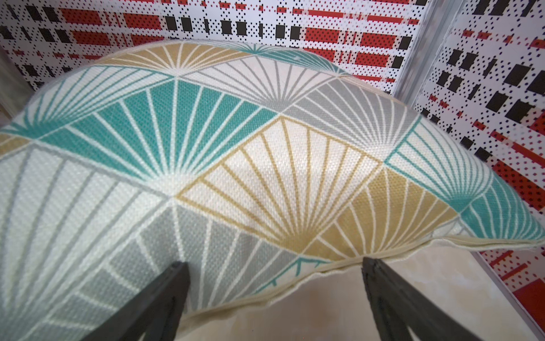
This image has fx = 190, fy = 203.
1. Report the horizontal and vertical correction that brings the gripper in line with the teal-and-gold fan-patterned pillow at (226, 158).
The alignment correction needed for the teal-and-gold fan-patterned pillow in the tool frame is 0.027 m to the left and 0.046 m up.
2. How far ahead of your fingertips is the teal-and-gold fan-patterned pillow, counting only the way the gripper faces?
Measured along the approach axis, the fingertips are short of the teal-and-gold fan-patterned pillow by 0.031 m.
